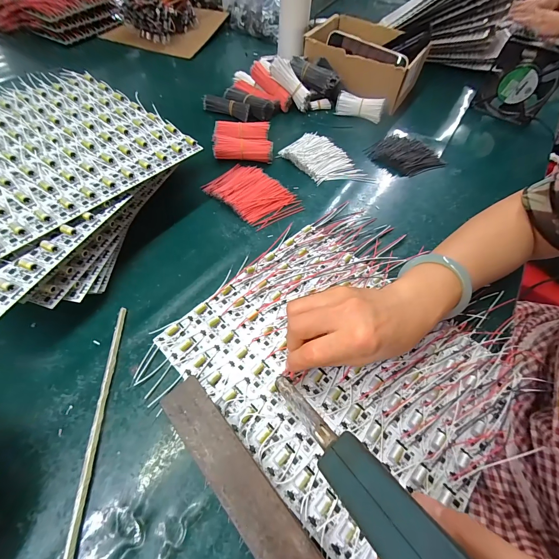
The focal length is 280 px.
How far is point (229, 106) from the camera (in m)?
0.52
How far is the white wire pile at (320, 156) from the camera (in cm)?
46.7
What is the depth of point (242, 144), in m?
0.45
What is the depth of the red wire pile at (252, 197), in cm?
41.2
